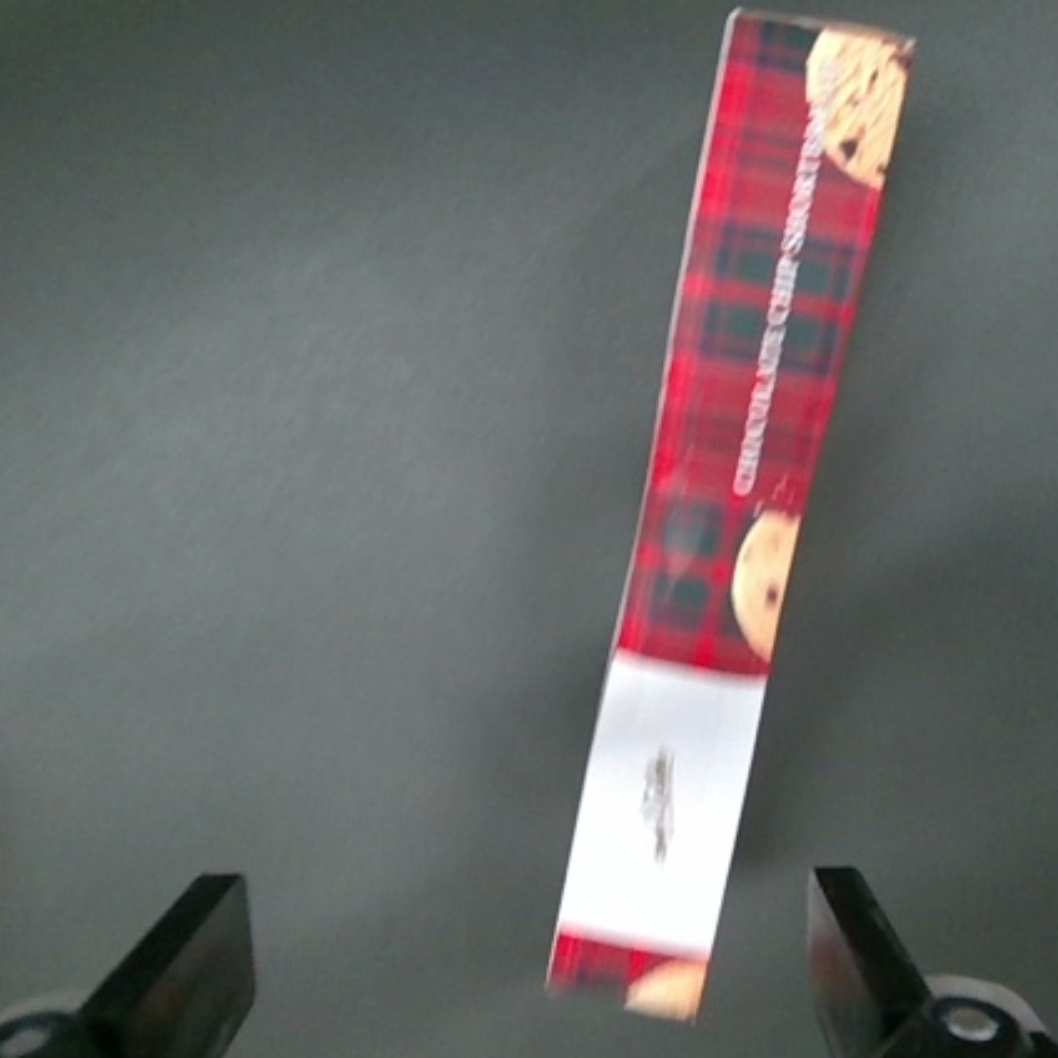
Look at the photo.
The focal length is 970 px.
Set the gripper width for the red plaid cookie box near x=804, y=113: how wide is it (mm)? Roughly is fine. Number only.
34
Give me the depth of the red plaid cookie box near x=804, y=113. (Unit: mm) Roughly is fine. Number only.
199
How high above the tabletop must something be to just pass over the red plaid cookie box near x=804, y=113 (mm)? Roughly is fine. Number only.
95
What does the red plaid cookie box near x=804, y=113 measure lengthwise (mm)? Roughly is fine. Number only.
228
